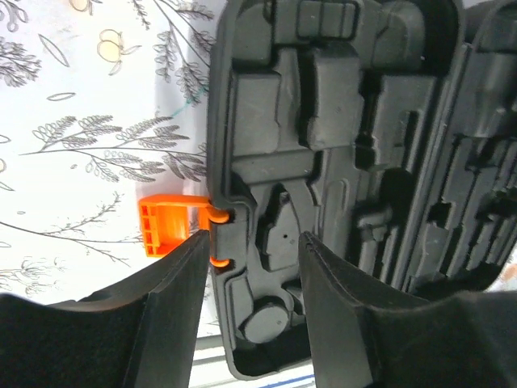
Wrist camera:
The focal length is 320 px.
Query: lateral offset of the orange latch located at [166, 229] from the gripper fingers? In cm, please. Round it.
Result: 5 to the left
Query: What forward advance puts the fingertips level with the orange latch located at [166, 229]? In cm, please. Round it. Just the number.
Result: 2
